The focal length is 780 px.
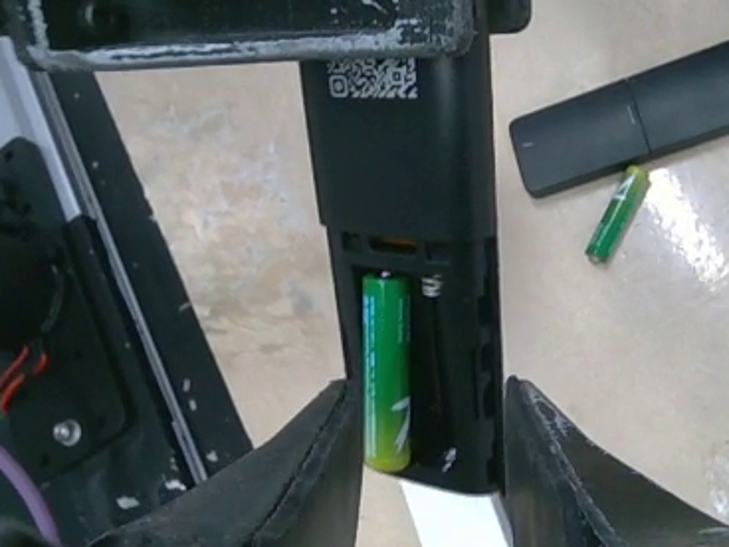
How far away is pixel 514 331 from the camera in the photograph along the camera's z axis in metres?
0.34

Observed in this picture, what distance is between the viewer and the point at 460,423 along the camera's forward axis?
0.538ft

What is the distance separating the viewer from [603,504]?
0.08m

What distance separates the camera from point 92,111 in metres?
0.49

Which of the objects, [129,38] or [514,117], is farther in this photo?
[514,117]

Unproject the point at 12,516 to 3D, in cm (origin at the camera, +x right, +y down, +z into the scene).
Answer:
(-18.5, 12.9, 42.4)

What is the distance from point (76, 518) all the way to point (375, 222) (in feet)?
1.07

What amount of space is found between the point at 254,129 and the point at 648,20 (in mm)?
207

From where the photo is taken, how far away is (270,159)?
418 millimetres

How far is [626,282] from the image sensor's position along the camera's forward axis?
325 millimetres

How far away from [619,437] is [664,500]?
0.24m

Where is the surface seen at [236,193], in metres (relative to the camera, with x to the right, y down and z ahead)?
(-0.067, -0.042, 0.422)

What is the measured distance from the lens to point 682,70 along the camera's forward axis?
0.32 metres

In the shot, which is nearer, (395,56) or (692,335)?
(395,56)

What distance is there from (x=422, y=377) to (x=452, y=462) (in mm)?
21

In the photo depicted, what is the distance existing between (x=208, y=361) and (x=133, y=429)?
51 millimetres

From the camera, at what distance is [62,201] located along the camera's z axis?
1.531 ft

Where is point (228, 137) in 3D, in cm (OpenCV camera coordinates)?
(-7.3, -7.3, 43.2)

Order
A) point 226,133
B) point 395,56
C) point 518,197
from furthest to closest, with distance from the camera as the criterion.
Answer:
point 226,133 > point 518,197 > point 395,56

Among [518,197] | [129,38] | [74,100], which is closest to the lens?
[129,38]

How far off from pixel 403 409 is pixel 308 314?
0.22 metres

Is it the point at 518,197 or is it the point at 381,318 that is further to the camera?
the point at 518,197

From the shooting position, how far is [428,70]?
13.6 cm
